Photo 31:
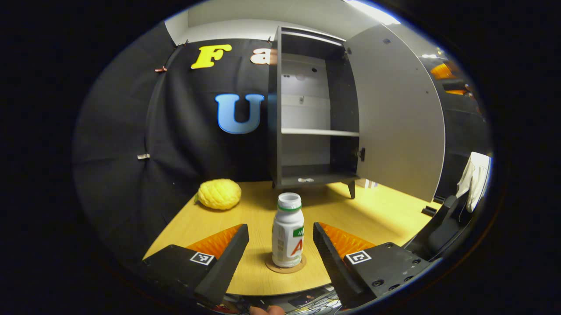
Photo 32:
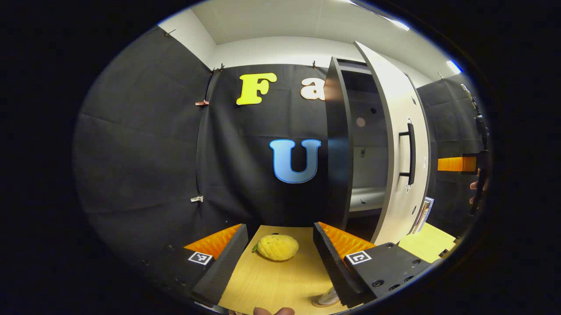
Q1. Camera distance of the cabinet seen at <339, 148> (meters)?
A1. 0.504 m

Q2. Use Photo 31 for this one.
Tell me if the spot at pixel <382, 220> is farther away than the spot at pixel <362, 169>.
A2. nope

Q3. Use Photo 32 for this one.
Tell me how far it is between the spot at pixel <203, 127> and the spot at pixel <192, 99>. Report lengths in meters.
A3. 0.225 m

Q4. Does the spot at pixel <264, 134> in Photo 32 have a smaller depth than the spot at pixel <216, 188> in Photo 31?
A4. nope

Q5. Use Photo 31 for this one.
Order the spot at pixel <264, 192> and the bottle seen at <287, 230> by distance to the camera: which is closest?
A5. the bottle seen at <287, 230>

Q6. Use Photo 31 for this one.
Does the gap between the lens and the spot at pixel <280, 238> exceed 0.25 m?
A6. nope

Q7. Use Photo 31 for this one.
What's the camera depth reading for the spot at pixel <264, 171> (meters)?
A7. 0.908 m

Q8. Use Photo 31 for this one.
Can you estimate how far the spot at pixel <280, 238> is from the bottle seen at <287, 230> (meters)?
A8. 0.028 m

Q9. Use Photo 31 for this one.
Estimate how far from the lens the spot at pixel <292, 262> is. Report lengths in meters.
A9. 0.207 m

